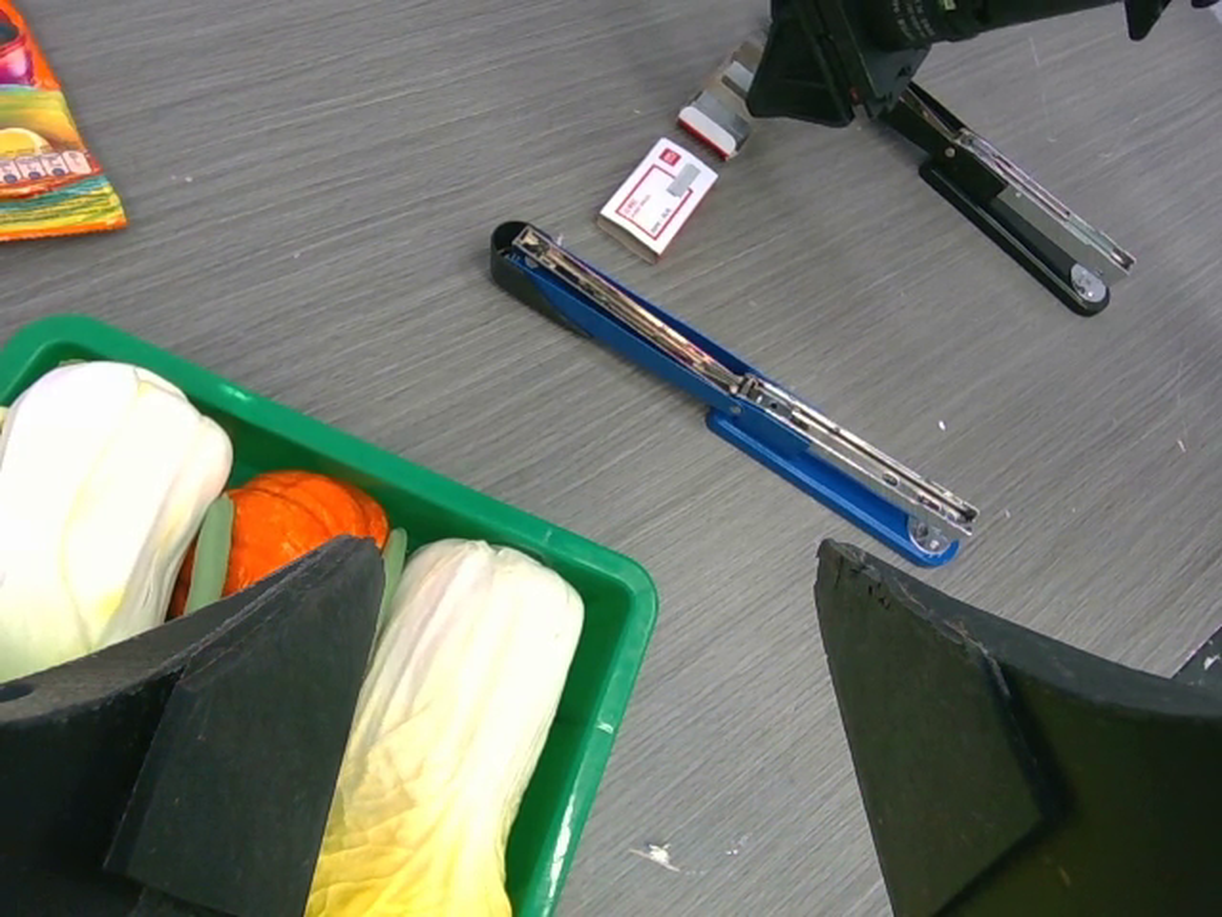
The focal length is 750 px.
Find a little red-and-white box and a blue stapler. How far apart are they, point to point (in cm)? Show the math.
Little red-and-white box: pixel (669, 186), depth ≈ 41.0 cm
Blue stapler: pixel (829, 463), depth ≈ 38.0 cm
Offset across the image ≈ 17.1 cm
Depth offset = 41.0 - 38.0 = 3.0 cm
Distance = sqrt(offset across the image^2 + depth offset^2) = sqrt(17.1^2 + 3.0^2) = 17.4 cm
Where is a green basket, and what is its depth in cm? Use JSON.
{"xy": [426, 505], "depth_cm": 27.7}
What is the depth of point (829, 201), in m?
0.457
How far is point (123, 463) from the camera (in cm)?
20.9
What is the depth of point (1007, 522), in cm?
42.4
